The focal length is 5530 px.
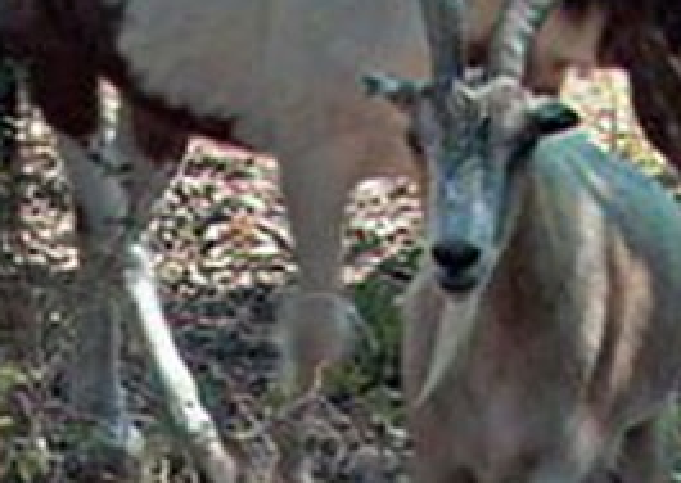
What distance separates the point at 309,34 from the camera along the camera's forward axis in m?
14.7

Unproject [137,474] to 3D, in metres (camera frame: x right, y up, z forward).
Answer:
(-0.53, -0.60, 14.32)

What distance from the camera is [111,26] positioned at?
15745 millimetres

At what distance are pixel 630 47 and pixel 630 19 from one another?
0.29 feet

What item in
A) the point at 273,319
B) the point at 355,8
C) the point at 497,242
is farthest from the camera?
the point at 273,319

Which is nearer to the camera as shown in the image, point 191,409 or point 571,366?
point 571,366

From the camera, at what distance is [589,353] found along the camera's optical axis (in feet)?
39.0

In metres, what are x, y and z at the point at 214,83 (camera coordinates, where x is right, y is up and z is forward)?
(-0.35, 0.44, 15.28)

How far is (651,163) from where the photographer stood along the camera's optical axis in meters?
19.2

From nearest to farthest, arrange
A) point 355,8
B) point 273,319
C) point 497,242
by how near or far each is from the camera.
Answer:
point 497,242 < point 355,8 < point 273,319

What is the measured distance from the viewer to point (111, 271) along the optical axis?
1333cm

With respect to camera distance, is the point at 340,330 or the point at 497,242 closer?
the point at 497,242

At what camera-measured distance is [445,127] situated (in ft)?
37.8

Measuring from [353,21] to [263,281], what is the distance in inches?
162

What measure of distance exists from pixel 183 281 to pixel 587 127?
5.93 feet

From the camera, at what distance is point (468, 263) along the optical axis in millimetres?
11218

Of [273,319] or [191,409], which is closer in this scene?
[191,409]

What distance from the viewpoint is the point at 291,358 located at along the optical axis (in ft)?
48.6

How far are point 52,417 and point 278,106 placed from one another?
1.96 meters

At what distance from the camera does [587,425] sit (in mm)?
11891

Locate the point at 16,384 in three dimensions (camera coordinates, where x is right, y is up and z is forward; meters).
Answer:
(-0.63, -0.28, 10.76)

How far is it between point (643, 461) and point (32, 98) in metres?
4.54

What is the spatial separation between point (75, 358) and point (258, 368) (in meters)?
1.55
